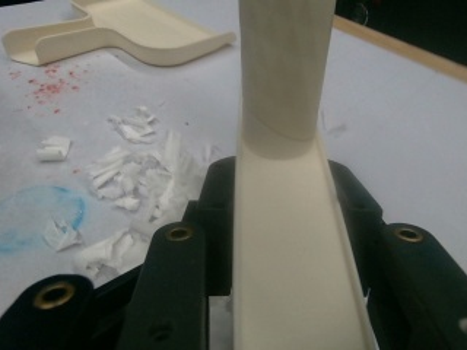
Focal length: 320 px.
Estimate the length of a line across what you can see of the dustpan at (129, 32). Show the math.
Actual size ≈ 19.3 cm
Edges: (9, 32), (232, 32)
Apparent size = 232 - 9 = 223 px
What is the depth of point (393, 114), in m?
0.285
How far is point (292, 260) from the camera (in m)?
0.073
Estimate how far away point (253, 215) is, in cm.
8.2
